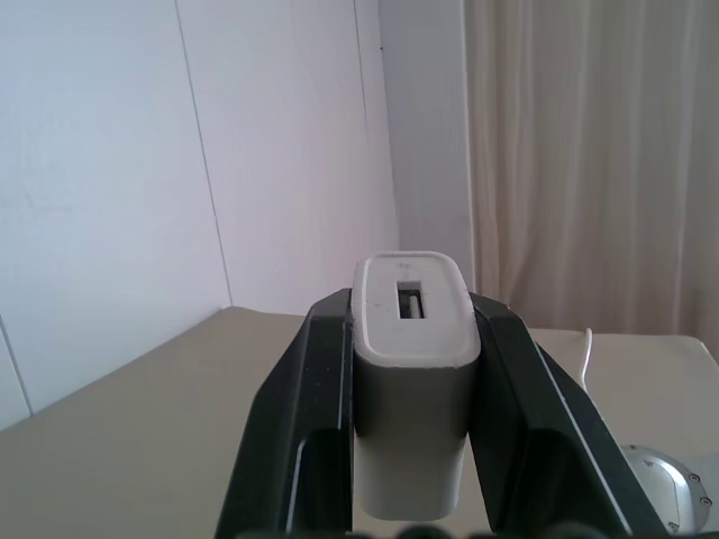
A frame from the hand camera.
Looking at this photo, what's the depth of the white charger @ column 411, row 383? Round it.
~7 centimeters
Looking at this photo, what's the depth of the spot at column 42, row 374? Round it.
~59 centimeters
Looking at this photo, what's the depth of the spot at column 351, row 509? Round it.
~7 centimeters
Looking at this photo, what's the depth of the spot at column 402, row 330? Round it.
~8 centimeters
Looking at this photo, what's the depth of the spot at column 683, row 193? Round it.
~124 centimeters
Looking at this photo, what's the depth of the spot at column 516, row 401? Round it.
~6 centimeters
